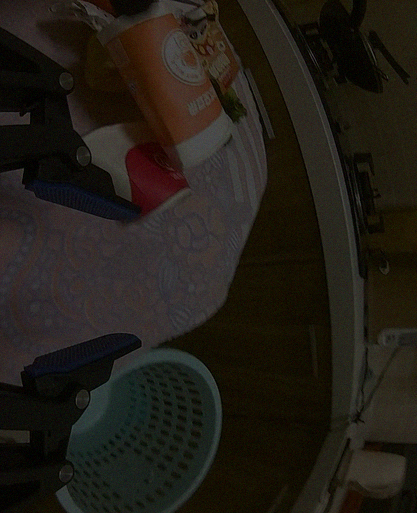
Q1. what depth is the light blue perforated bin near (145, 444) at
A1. The camera is 0.372 metres from the light blue perforated bin near (145, 444).

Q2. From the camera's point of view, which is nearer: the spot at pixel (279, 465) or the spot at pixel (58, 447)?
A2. The spot at pixel (58, 447) is the nearer one.

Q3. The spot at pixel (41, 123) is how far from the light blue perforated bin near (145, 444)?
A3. I get 0.487 metres.

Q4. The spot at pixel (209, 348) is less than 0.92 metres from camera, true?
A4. yes

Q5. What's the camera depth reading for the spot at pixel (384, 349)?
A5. Somewhere near 0.926 metres.

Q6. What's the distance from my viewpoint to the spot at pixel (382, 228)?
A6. It's roughly 0.622 metres from the lens.

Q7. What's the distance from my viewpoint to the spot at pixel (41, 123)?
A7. About 0.063 metres from the camera.

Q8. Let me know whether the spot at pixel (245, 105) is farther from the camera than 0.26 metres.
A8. yes

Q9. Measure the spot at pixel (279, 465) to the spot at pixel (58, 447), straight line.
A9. Estimated: 0.630 metres.

